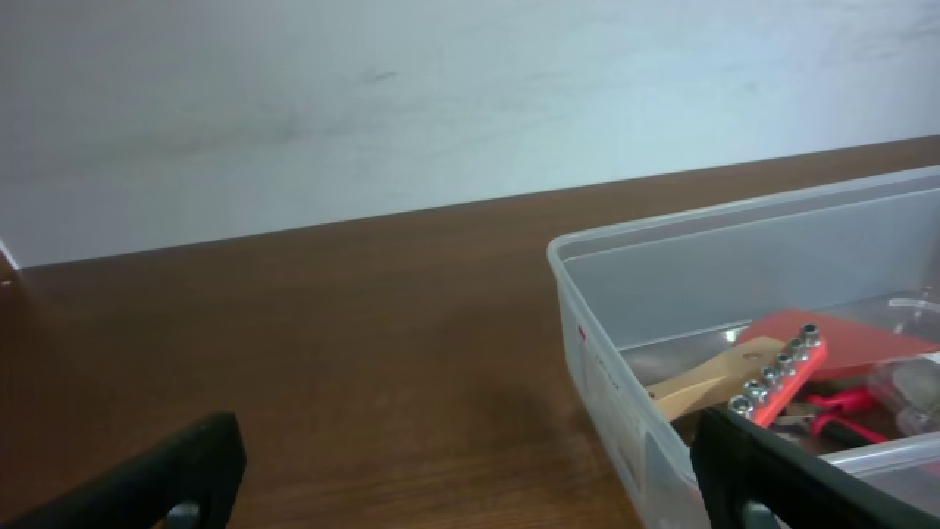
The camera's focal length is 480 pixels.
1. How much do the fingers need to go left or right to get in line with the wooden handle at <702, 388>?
14.0 cm to the right
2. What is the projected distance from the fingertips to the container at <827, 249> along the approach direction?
~24.1 cm
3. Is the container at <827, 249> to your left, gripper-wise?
nope
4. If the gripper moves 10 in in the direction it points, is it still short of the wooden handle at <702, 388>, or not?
nope
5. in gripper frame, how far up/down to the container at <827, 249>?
6.7 cm down
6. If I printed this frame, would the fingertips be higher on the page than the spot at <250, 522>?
yep
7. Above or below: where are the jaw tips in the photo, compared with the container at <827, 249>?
below
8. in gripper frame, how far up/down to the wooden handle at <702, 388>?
12.0 cm down
